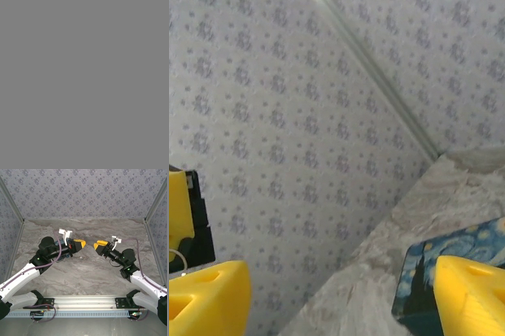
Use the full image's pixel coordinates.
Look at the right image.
The forward offset of the blue-and-yellow Starry Night box at column 476, row 251 from the gripper's fingertips along the tool axis is 0.230 meters.
Compared with the fingertips, the blue-and-yellow Starry Night box at column 476, row 251 sits off to the side by 0.169 meters to the right.
